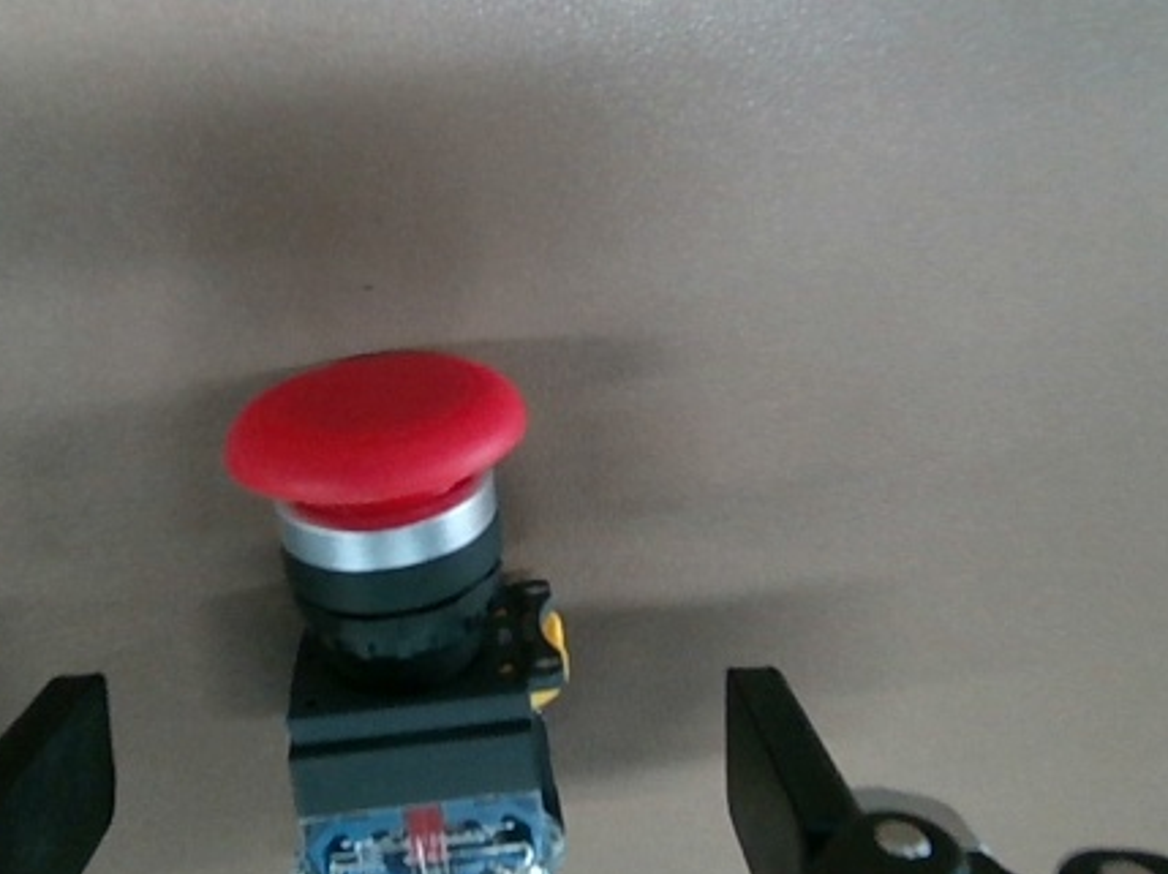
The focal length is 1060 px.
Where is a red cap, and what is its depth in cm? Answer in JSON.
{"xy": [382, 439], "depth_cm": 12.8}
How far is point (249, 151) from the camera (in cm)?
14.3
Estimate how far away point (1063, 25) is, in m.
0.14
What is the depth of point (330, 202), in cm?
14.5
